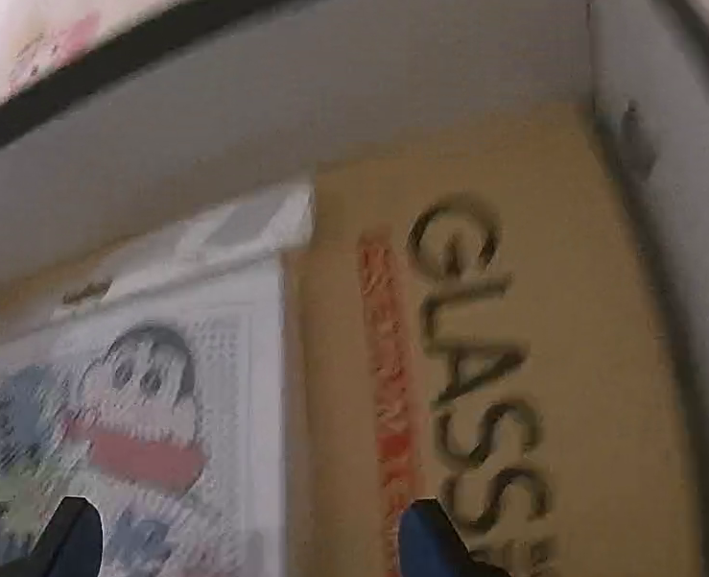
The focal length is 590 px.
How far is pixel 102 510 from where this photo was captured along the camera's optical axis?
5.99 inches

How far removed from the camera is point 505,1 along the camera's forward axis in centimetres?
12.6

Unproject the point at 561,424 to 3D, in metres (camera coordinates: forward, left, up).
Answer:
(0.133, -0.050, -0.031)

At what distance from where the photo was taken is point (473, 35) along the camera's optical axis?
13.4 centimetres

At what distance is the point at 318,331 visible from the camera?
0.524ft

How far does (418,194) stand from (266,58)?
0.185ft

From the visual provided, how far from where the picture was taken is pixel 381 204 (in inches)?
6.63

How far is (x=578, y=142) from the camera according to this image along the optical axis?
15.8 centimetres

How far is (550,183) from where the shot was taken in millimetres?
155

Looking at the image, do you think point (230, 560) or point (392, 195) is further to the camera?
point (392, 195)

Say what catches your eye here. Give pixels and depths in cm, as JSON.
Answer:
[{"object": "yellow package", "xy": [505, 370], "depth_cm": 14.2}, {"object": "packet", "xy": [150, 466], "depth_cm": 15.2}]

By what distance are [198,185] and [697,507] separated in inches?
6.38

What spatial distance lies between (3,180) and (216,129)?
74 millimetres

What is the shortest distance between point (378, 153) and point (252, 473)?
0.313 ft

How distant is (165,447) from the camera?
15.2cm

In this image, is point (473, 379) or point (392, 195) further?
point (392, 195)

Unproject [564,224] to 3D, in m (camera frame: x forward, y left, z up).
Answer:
(0.149, -0.056, 0.018)

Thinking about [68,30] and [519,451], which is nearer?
[519,451]
